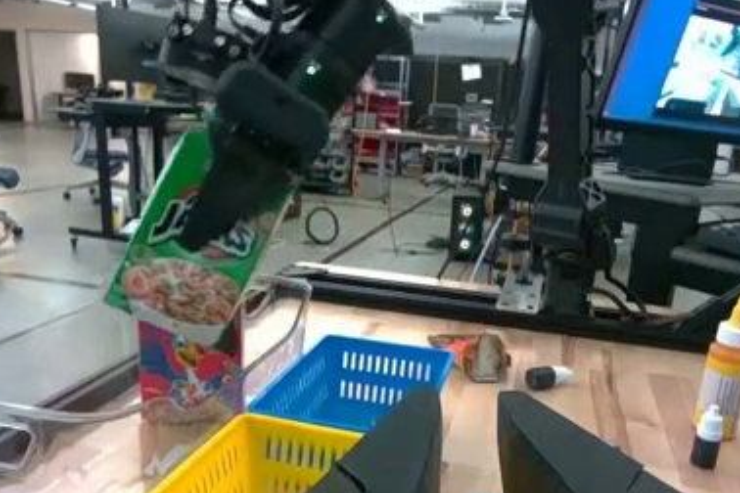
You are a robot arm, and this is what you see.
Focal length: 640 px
how far ahead along the gripper direction is the green carton at pixel (196, 245)
[centimeters] Round it. Just the number.
Answer:
29
Lateral offset, tool tip to the green carton at pixel (196, 245)? [centimeters] Round it.
Answer:
left: 15
